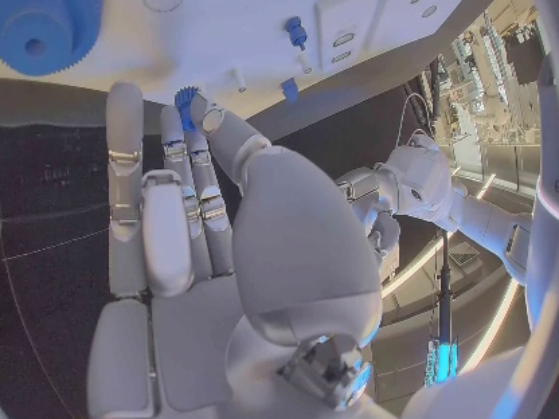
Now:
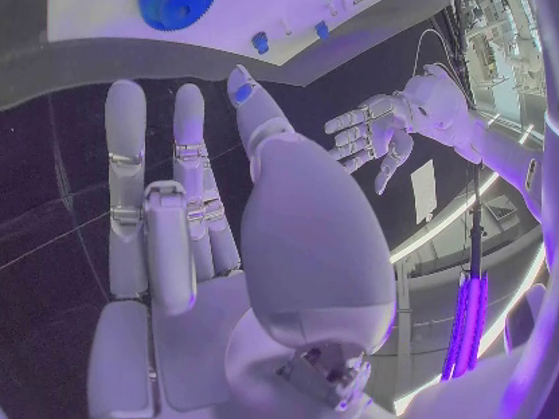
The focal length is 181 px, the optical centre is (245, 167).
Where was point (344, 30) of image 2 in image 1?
[316, 90]
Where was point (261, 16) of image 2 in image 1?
[198, 62]
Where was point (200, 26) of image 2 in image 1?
[103, 67]
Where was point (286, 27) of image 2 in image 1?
[240, 81]
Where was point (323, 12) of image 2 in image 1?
[292, 67]
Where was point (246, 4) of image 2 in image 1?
[171, 41]
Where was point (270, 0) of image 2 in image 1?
[212, 39]
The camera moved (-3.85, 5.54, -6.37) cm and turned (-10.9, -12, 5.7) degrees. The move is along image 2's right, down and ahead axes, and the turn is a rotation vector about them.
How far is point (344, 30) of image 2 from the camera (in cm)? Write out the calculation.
In image 1: (316, 90)
Lens distortion: too large to triangulate
Depth by eye ≈ 31.8 cm
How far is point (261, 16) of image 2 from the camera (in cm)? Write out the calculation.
In image 1: (198, 62)
Lens distortion: too large to triangulate
Depth by eye ≈ 19.7 cm
